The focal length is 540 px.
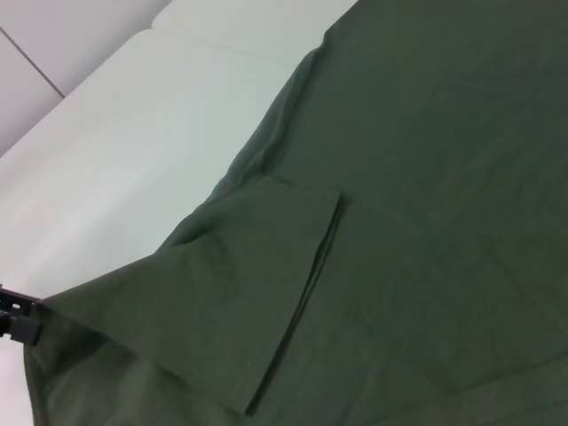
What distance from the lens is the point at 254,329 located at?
0.395 metres

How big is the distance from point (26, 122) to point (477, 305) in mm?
688

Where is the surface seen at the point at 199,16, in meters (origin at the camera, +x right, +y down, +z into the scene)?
(-0.124, -0.275, 0.750)

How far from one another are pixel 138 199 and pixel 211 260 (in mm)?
150

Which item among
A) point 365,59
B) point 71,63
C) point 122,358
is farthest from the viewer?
point 71,63

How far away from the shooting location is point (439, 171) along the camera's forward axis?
1.358 ft

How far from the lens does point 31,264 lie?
0.567 meters

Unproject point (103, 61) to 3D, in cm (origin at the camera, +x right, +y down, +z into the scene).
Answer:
(-27.8, -23.0, 81.3)

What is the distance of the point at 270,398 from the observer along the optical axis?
359 mm

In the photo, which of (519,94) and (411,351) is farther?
(519,94)

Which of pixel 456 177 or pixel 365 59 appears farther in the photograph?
pixel 365 59

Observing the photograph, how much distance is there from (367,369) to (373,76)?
0.951 feet

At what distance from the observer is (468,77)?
46.3 cm

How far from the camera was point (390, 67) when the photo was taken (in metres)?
0.512

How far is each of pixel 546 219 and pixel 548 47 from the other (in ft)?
0.568

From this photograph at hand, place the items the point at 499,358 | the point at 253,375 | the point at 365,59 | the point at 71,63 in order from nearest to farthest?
the point at 499,358, the point at 253,375, the point at 365,59, the point at 71,63

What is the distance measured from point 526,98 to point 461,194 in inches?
3.99

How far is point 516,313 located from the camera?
0.325 m

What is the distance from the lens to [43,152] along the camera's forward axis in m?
0.702

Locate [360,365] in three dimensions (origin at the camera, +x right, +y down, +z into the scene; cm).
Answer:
(4.6, 9.6, 34.6)

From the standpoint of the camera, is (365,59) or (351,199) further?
(365,59)

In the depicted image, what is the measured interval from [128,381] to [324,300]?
6.45 inches

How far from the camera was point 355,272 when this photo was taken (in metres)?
0.390
